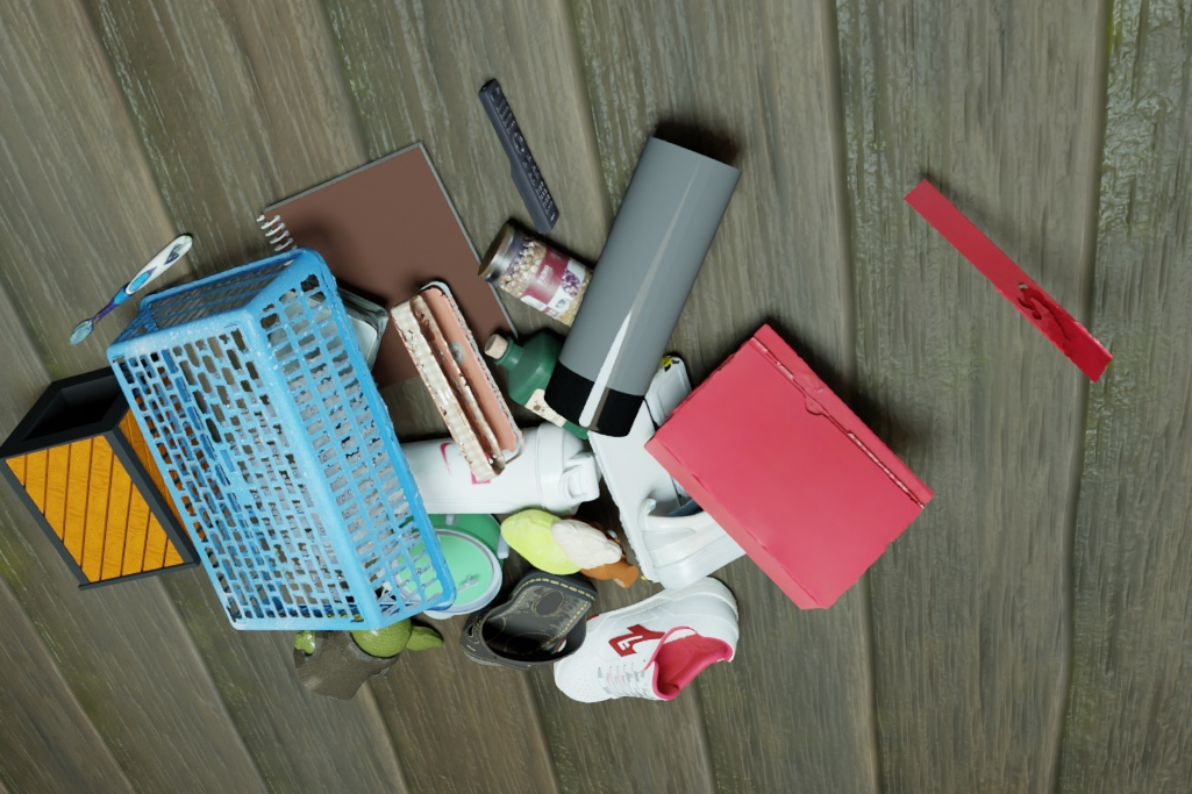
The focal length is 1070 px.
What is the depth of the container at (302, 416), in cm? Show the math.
Edges: (204, 277), (348, 630)
True span across the line of sight ≈ 35.6 cm
Span in pixels = sqrt((348 - 204)^2 + (630 - 277)^2) = 381 px
Depth = focal length * true span / span in pixels = 1070 * 35.6 / 381 = 100.0 cm
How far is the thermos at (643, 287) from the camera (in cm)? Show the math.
Edges: (698, 152), (582, 427)
True span across the line of sight ≈ 25.2 cm
Span in pixels = sqrt((698 - 582)^2 + (427 - 152)^2) = 298 px
Depth = focal length * true span / span in pixels = 1070 * 25.2 / 298 = 90.5 cm
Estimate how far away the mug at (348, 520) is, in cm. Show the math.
Edges: (334, 460), (367, 566)
True span across the line of sight ≈ 11.7 cm
Span in pixels = sqrt((367 - 334)^2 + (566 - 460)^2) = 111 px
Depth = focal length * true span / span in pixels = 1070 * 11.7 / 111 = 112.8 cm
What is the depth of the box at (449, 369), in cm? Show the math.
Edges: (416, 293), (503, 470)
True span across the line of sight ≈ 18.1 cm
Span in pixels = sqrt((503 - 416)^2 + (470 - 293)^2) = 197 px
Depth = focal length * true span / span in pixels = 1070 * 18.1 / 197 = 98.3 cm
